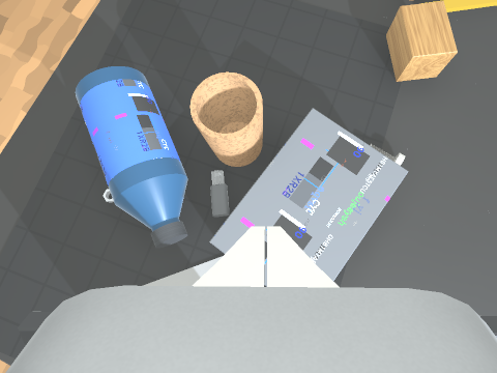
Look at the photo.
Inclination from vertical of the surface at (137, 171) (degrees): 86°
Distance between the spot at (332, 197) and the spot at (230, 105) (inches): 5 in
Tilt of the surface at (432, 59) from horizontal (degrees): 89°
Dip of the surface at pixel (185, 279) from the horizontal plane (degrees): 0°
